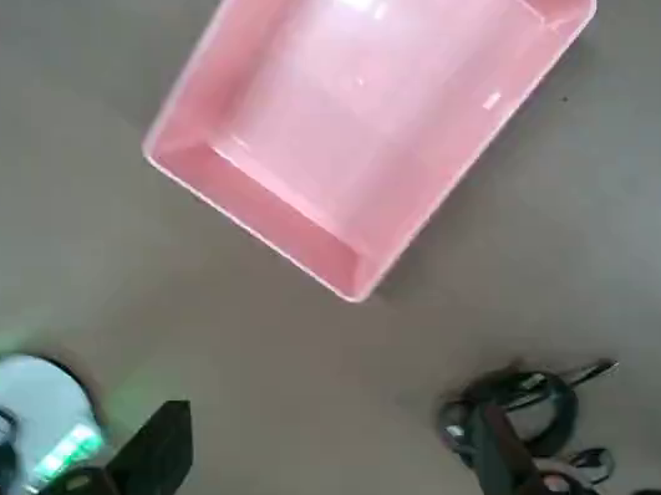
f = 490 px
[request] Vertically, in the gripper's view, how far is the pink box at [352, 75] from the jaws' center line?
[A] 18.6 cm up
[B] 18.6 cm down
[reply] [A] 18.6 cm up
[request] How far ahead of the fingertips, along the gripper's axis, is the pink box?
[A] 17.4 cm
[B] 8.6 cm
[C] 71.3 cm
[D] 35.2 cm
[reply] [D] 35.2 cm
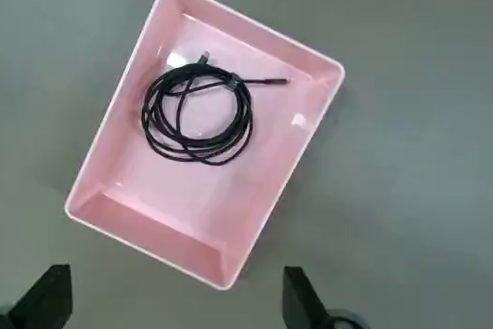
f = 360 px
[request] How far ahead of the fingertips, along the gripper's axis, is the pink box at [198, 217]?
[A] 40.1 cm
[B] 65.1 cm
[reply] [A] 40.1 cm
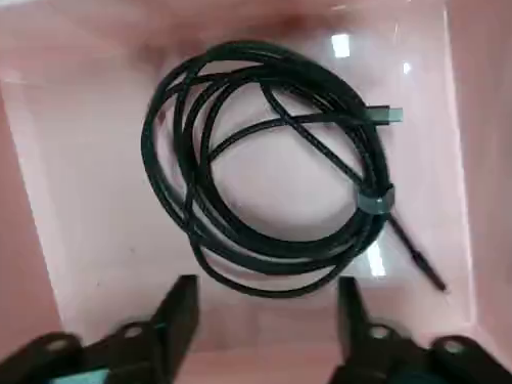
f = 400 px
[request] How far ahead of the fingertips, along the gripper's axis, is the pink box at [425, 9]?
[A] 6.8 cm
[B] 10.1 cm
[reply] [B] 10.1 cm
